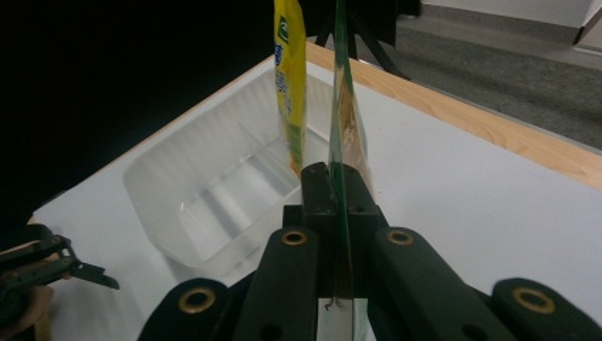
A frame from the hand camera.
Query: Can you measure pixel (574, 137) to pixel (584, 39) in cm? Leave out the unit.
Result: 56.3
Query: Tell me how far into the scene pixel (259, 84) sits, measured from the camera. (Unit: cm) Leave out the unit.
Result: 39.0
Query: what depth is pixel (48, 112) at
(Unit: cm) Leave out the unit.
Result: 107.0
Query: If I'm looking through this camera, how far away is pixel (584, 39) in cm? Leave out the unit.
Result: 128.8
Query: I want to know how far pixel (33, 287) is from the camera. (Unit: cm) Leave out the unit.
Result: 27.2
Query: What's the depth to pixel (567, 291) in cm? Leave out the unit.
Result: 24.3
